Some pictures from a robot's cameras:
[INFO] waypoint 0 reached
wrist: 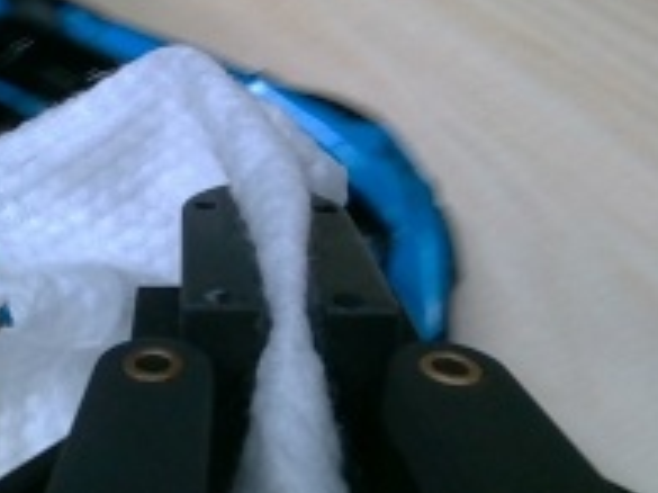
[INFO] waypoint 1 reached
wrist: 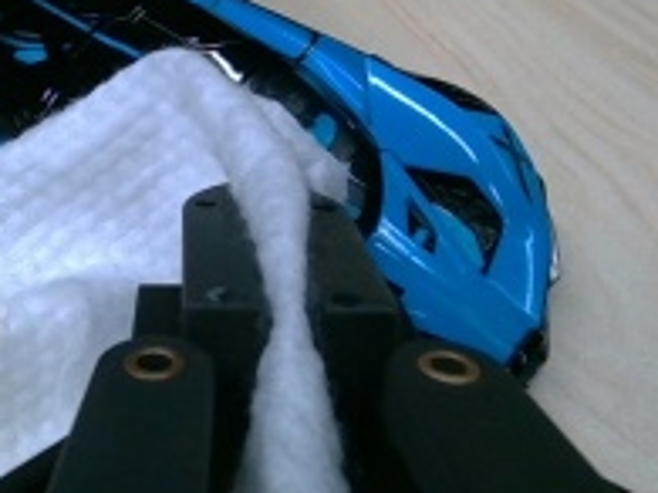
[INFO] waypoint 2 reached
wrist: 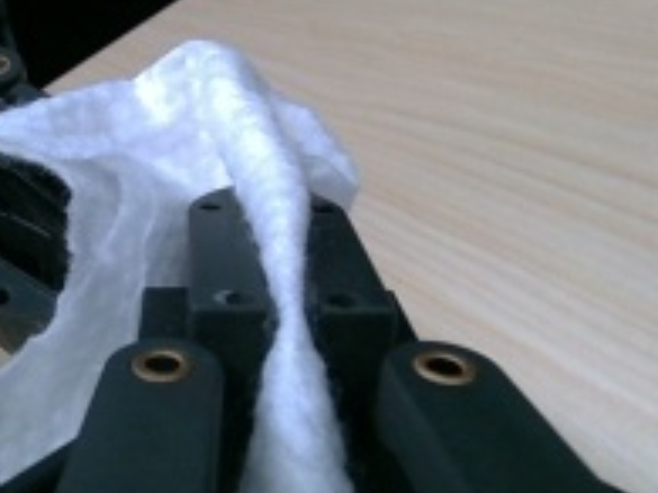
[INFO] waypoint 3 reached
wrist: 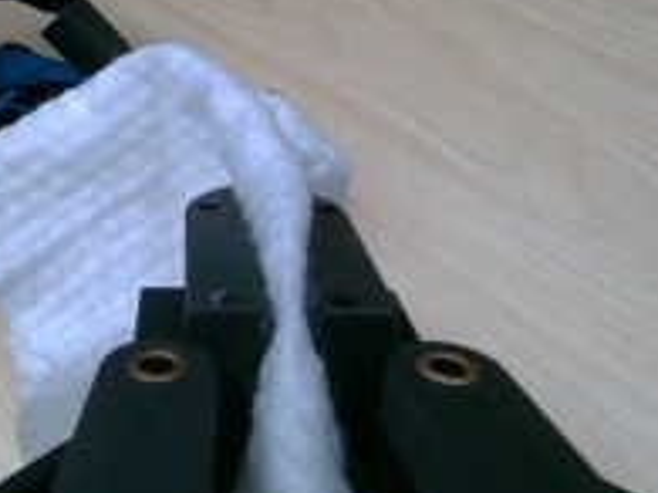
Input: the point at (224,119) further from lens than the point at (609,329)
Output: no
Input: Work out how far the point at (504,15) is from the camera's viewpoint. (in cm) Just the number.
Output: 25.7
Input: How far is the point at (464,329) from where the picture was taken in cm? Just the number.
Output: 18.5
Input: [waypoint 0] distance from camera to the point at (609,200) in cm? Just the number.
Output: 15.0
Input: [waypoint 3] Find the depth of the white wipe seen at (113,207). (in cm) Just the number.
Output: 11.6
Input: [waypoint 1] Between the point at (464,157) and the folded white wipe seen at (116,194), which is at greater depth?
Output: point at (464,157)
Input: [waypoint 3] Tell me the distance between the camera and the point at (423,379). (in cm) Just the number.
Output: 7.1
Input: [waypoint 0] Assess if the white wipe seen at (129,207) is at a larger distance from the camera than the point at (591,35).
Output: no
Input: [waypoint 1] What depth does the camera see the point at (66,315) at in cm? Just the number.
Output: 8.9
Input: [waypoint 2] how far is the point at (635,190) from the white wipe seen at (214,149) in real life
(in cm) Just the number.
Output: 19.8
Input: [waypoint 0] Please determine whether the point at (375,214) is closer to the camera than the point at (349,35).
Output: yes
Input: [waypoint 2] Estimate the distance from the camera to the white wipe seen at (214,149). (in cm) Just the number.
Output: 11.8
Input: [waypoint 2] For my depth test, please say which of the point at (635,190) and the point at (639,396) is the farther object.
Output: point at (635,190)
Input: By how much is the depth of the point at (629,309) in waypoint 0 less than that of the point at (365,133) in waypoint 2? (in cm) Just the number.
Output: 20.5
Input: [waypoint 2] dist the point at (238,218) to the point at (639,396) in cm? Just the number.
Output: 16.1
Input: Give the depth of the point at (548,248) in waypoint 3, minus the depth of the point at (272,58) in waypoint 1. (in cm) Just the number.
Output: 5.7
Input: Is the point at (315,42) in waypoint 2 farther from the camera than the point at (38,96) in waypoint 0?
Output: yes
